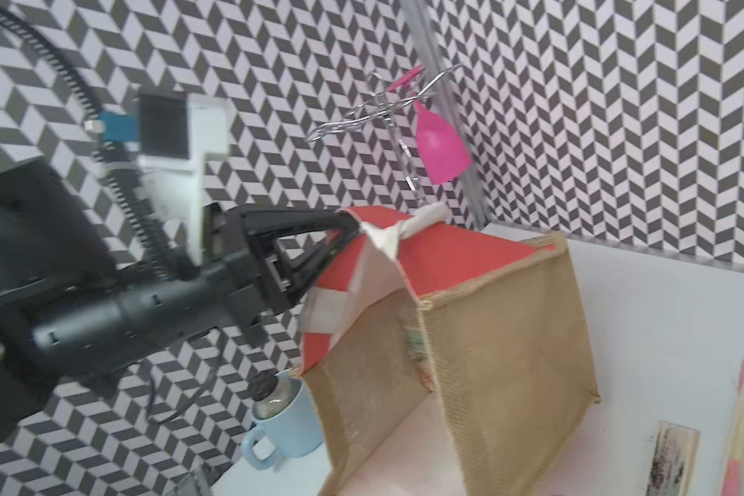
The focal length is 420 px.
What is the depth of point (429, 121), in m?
0.763
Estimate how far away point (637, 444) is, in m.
0.449
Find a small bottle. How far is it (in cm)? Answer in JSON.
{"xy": [272, 393], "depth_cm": 59.6}
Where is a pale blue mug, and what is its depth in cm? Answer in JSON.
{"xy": [292, 429], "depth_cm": 59.2}
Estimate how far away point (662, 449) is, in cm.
43.6
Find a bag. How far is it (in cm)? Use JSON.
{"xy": [490, 292], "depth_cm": 30.7}
